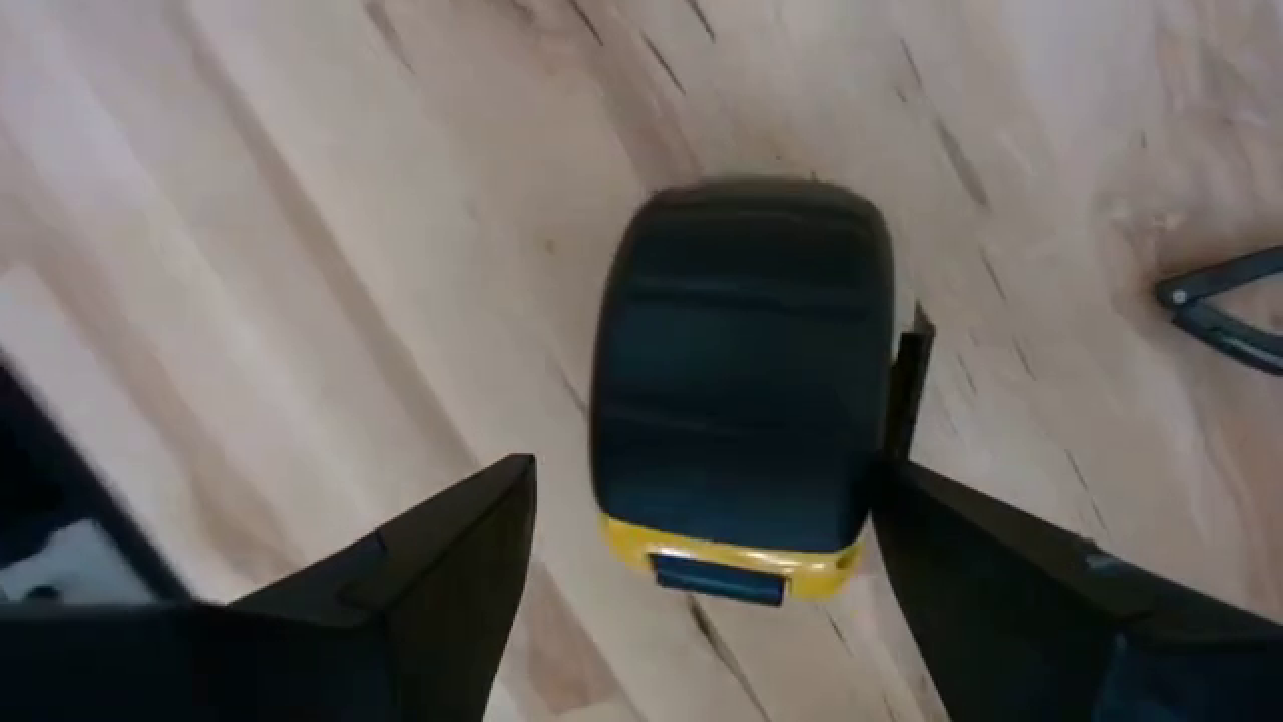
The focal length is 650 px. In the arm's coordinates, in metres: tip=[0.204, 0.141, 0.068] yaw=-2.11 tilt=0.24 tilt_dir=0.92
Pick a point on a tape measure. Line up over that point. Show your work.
Tape measure: at (742, 382)
Spot straight below the gripper: (708, 475)
Error right in the picture ≈ 0.004 m
Error up in the picture ≈ 0.018 m
Picture right, in the arm's axes = (cos(yaw), sin(yaw)) = (cos(-2.11), sin(-2.11)) = (-0.513, -0.858)
Picture up, in the arm's axes = (-sin(yaw), cos(yaw)) = (0.858, -0.513)
Move = error right · picture right + error up · picture up = 0.004 · (-0.513, -0.858) + 0.018 · (0.858, -0.513) = (0.013, -0.013) m
New position = tip + move = (0.204, 0.141) + (0.013, -0.013) = (0.217, 0.128) m
Distance to move = √(0.013² + (-0.013)²) = 0.018 m
Lined up before moving (within 0.02 m)? 0.018 < 0.02, so yes
